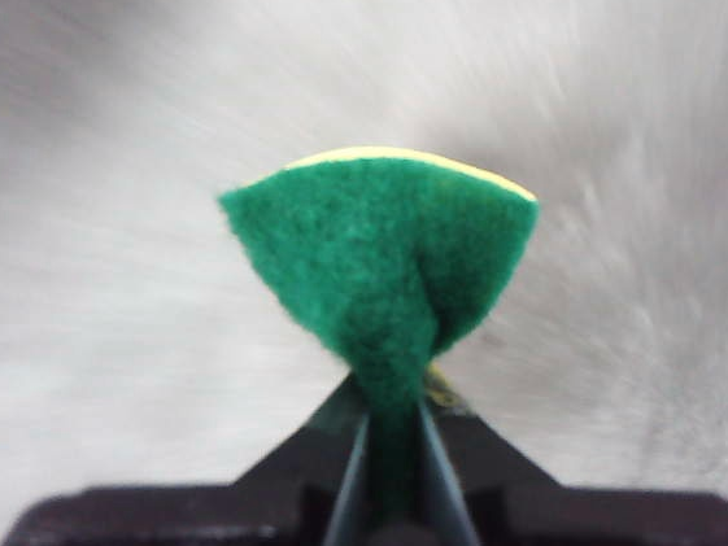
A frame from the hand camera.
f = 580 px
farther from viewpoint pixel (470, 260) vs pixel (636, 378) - pixel (636, 378)
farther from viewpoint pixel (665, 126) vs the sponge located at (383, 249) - pixel (665, 126)
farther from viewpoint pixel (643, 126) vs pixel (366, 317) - pixel (643, 126)
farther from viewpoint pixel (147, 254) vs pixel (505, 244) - pixel (147, 254)
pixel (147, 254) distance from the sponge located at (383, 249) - 0.124 m
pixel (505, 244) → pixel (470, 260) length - 0.012 m
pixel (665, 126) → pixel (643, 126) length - 0.007 m
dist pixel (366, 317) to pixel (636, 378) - 0.121 m
